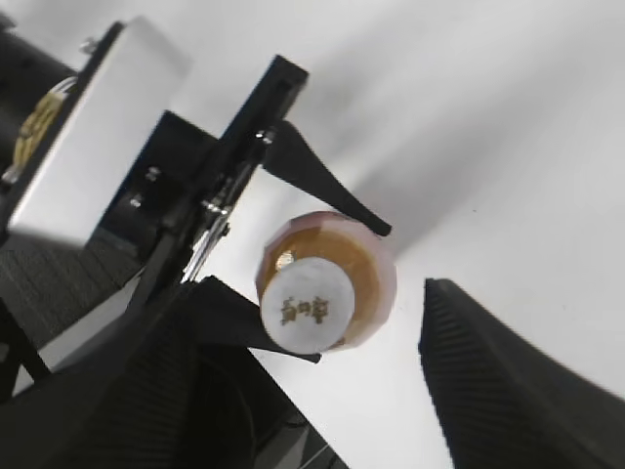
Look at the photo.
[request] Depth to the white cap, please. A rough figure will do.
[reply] roughly 6 inches
